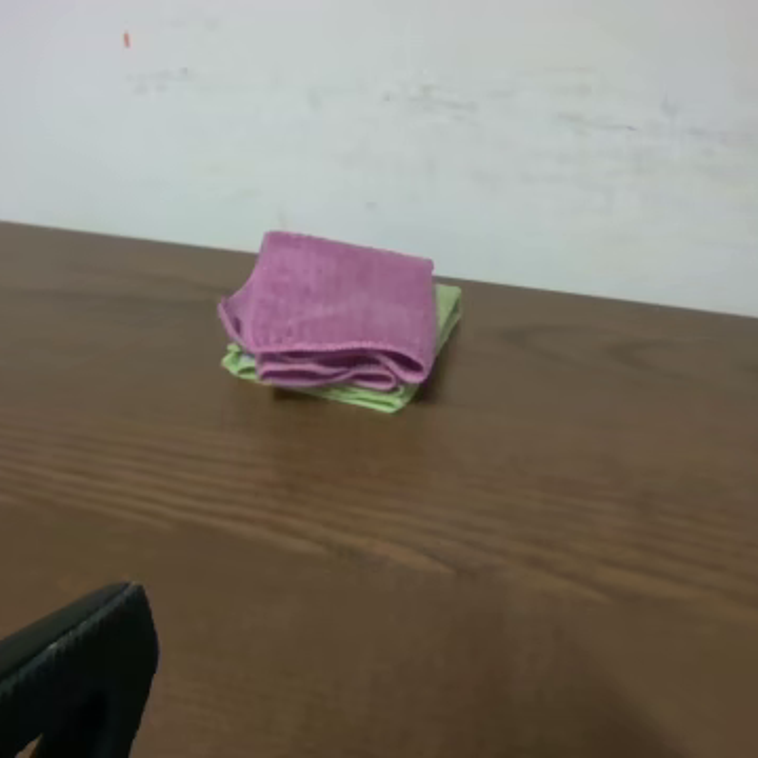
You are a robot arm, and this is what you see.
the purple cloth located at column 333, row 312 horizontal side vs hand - left
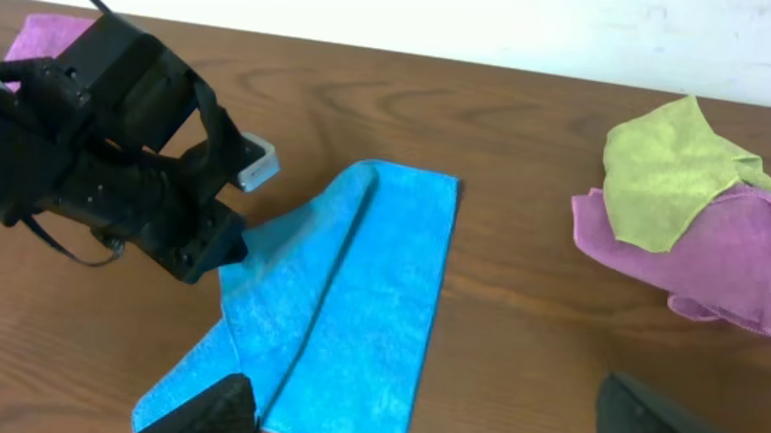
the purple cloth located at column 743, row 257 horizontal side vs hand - right
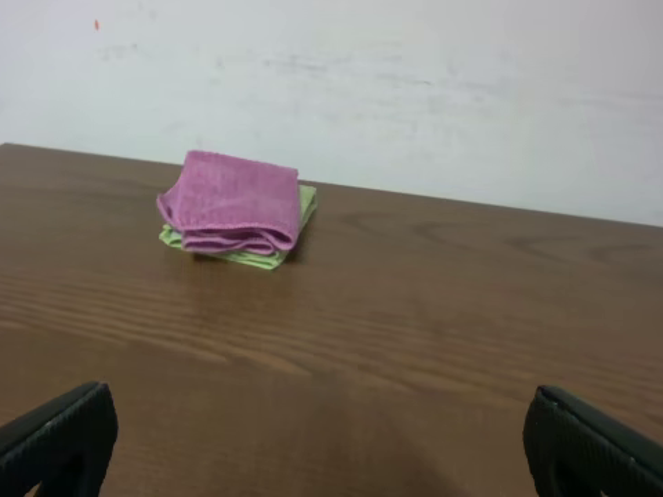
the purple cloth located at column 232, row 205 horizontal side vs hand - left
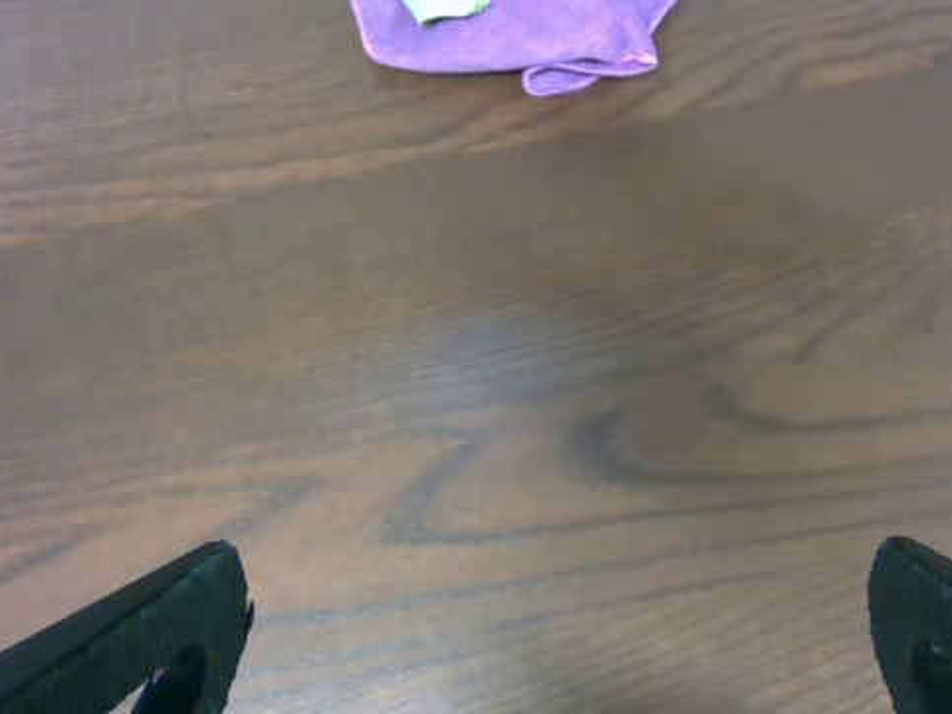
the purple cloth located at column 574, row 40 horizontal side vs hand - right
